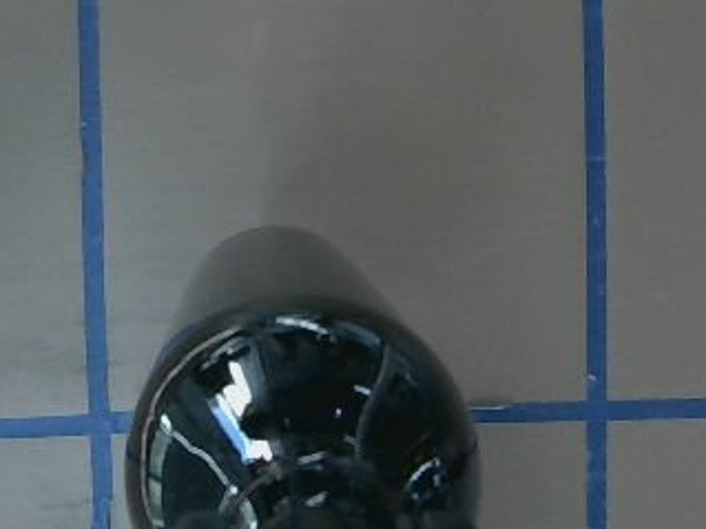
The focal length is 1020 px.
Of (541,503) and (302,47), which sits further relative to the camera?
(541,503)

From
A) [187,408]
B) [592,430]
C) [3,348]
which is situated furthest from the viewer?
[592,430]

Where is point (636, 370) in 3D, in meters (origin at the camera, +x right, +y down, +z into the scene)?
(0.136, 0.051, 0.516)

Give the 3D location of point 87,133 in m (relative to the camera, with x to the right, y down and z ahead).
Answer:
(-0.127, -0.063, 0.479)

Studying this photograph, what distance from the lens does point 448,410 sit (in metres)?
0.21

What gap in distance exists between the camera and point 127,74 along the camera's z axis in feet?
1.57

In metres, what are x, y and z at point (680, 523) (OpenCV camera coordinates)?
(0.158, 0.125, 0.525)

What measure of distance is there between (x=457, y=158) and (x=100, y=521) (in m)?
0.25

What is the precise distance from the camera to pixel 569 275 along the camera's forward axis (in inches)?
20.01

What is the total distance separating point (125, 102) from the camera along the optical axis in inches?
18.89

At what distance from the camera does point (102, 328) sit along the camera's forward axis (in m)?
0.49

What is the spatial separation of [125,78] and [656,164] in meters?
0.26

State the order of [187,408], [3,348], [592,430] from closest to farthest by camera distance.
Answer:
[187,408]
[3,348]
[592,430]

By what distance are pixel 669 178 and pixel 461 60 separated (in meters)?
0.12

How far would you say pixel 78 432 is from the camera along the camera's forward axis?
493mm

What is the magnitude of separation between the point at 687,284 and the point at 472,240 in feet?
0.35

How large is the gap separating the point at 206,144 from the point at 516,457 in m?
0.21

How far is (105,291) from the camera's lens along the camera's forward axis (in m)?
0.49

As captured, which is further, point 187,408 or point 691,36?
point 691,36

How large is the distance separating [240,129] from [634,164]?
19.0 centimetres

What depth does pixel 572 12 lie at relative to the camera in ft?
1.63

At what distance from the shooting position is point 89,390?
491mm
